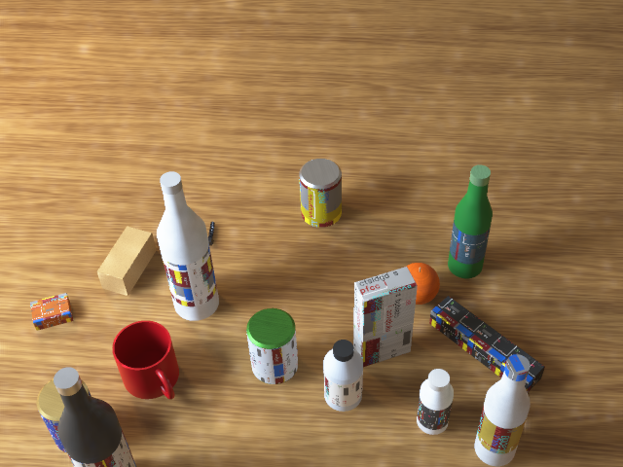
What's the depth to the box at (480, 340)? 1.40m.
What's the 3D distance the bottle at (471, 227) to the box at (480, 340)? 0.18m.
Which one's nearer, the spot at (348, 287) or the spot at (72, 428)? The spot at (72, 428).
From where this photo was taken, how far away is the bottle at (471, 227)? 1.42m.
What's the distance to the spot at (602, 218) from the camera position? 1.60m.
Measure the spot at (385, 322) to the spot at (72, 428), straight line. 0.48m.
How far does the spot at (385, 322) lie from the point of view of this shot? 1.34m.
What's the distance to the spot at (268, 421) from the camera position? 1.36m.
